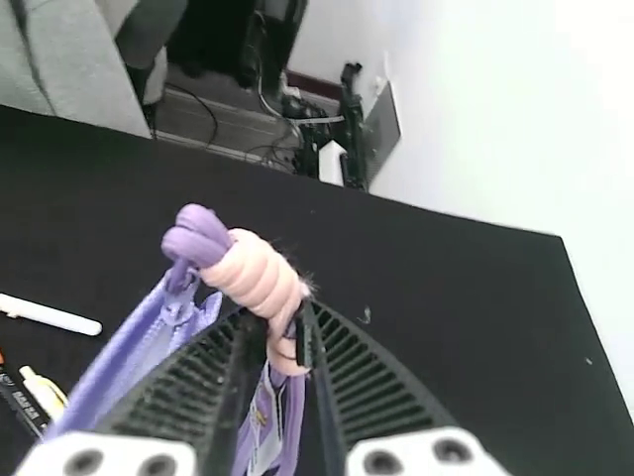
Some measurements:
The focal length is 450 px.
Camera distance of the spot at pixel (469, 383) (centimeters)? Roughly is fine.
44 centimeters
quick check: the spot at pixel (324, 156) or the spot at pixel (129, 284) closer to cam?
The spot at pixel (129, 284)
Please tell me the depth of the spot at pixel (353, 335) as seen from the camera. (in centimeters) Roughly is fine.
12 centimeters
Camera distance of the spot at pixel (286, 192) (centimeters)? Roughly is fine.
52 centimeters
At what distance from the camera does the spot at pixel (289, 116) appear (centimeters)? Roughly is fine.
175 centimeters
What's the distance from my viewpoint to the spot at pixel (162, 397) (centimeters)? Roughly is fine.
10 centimeters
